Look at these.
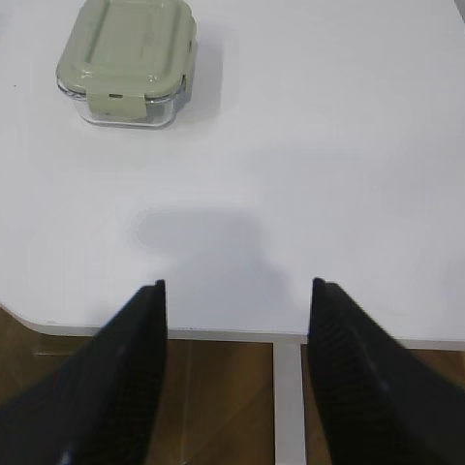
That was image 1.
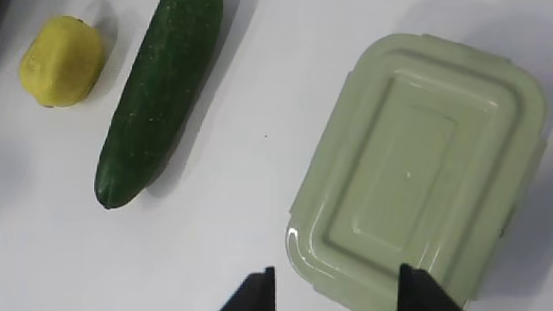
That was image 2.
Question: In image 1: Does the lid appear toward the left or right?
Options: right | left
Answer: left

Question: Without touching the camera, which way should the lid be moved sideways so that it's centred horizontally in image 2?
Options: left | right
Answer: left

